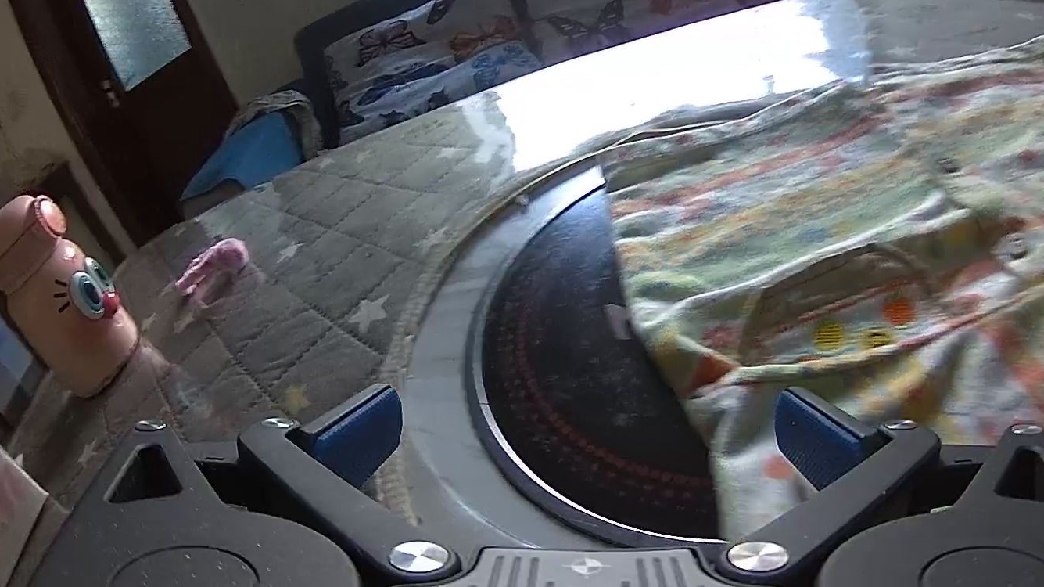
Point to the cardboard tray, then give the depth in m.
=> Not in frame.
